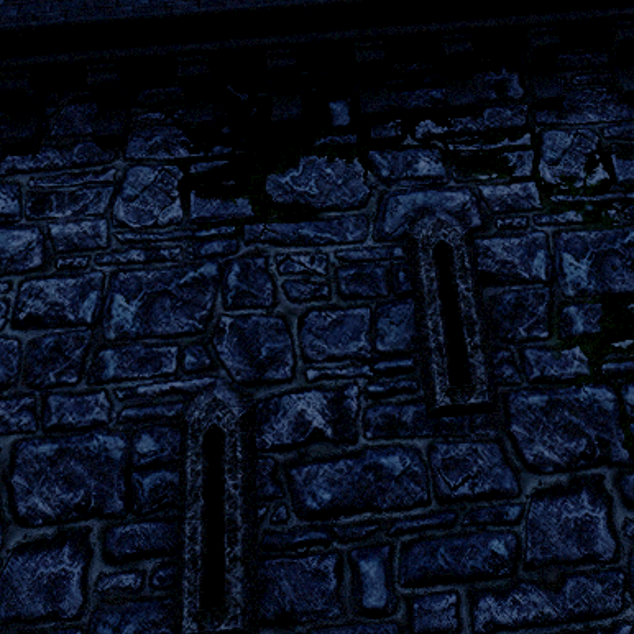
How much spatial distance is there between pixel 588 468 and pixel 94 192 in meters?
5.89

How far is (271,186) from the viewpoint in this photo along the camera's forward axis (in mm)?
5936

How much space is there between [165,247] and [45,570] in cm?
318

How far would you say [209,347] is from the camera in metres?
5.49

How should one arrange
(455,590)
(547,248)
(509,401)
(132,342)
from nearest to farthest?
(455,590) → (509,401) → (547,248) → (132,342)

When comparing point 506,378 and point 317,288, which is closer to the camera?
point 506,378

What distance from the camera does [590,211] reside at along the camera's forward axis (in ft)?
17.3

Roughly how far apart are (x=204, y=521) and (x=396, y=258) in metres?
3.08

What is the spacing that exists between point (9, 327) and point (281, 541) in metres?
3.52

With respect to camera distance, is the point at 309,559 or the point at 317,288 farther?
the point at 317,288

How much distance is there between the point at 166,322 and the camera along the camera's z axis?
5640mm

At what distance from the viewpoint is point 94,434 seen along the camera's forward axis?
17.7 ft

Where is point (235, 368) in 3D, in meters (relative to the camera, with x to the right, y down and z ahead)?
(-0.76, 0.50, 5.38)

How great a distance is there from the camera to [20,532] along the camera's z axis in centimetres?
525

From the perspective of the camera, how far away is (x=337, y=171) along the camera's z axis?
5.87 m

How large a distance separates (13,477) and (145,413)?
1280 millimetres

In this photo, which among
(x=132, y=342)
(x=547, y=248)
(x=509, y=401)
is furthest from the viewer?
(x=132, y=342)

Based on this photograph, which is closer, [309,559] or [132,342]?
[309,559]

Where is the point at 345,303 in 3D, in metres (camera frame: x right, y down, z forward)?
(0.32, -0.15, 5.40)

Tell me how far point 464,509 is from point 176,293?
11.7 feet

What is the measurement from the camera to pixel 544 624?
4.27m

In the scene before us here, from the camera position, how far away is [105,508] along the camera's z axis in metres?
5.19

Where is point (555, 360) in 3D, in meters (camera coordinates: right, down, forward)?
(2.36, 0.43, 4.88)
